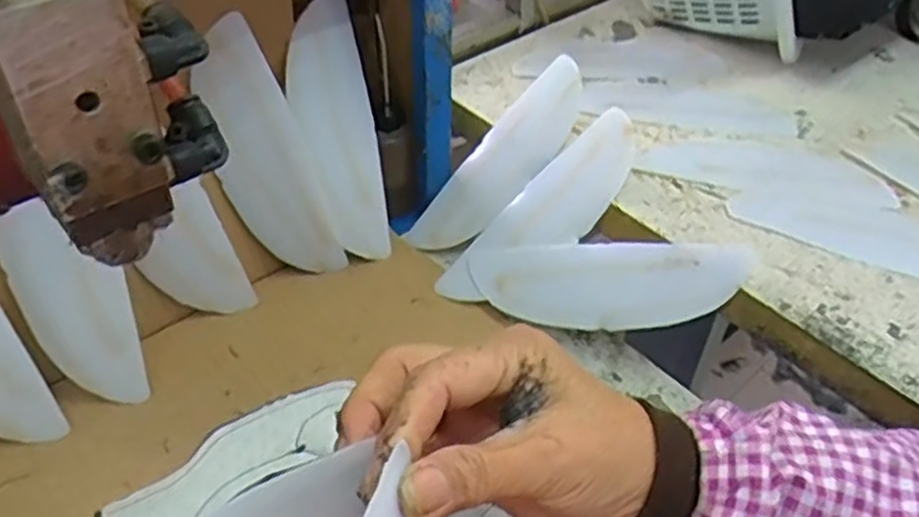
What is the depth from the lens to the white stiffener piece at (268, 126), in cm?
60.4
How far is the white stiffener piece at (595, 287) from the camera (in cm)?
61.0
